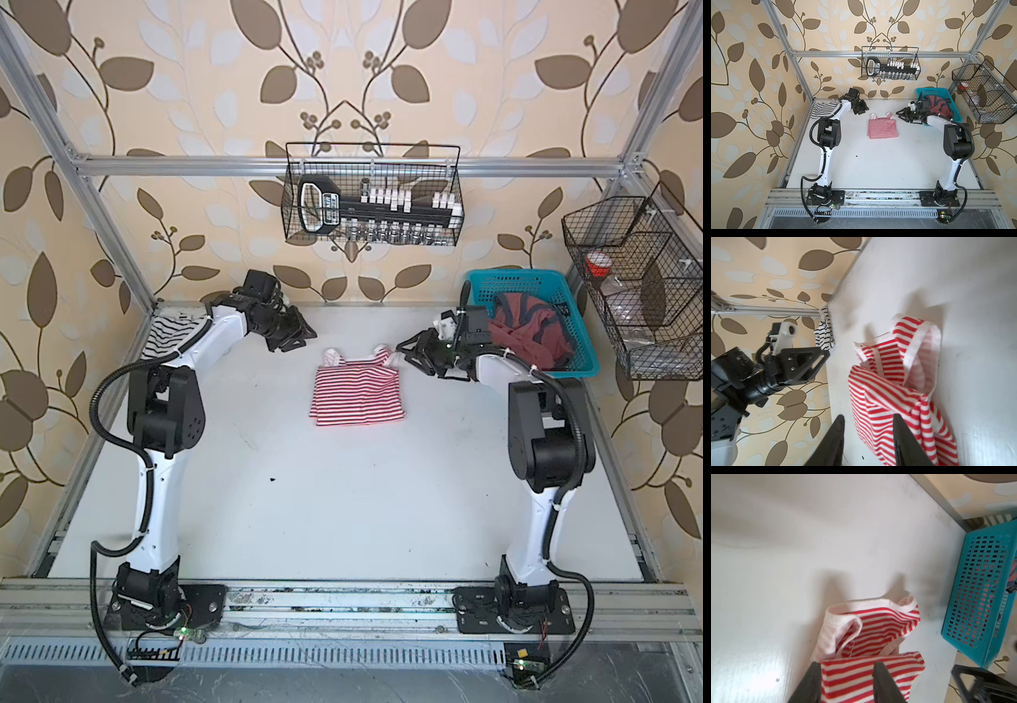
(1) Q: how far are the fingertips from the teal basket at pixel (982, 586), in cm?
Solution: 41.7 centimeters
